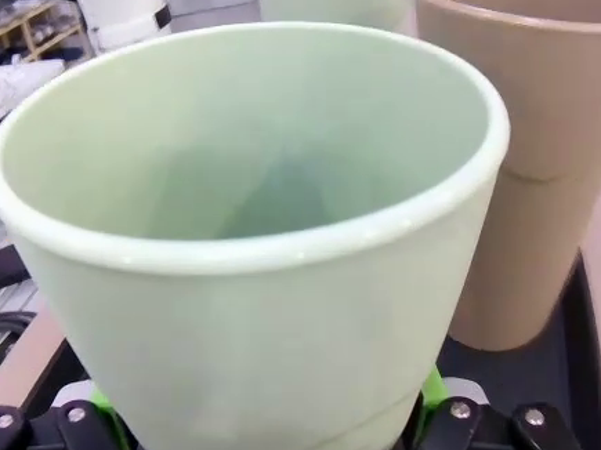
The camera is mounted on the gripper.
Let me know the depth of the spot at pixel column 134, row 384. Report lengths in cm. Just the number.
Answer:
7
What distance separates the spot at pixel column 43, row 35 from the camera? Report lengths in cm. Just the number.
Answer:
272
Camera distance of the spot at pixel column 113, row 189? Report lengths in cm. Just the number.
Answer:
10
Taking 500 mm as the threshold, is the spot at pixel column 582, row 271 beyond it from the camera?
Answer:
Nope
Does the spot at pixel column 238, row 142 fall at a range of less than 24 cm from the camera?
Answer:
Yep
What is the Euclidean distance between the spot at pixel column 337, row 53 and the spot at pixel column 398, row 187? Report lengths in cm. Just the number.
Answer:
3
